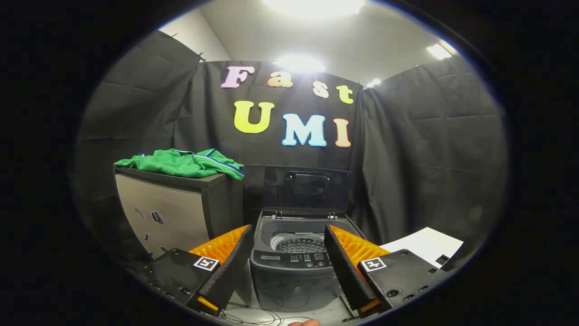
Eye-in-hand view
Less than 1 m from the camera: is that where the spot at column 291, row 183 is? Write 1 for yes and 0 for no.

1

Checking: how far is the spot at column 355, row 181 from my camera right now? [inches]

Roughly 49.7 in.

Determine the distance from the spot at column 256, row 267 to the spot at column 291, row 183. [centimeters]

37.0 cm or so.

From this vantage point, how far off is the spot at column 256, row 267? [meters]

Roughly 0.300 m from the viewpoint.

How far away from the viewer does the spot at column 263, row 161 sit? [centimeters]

Its depth is about 108.5 cm.

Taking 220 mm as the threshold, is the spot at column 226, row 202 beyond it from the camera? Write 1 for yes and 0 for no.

1

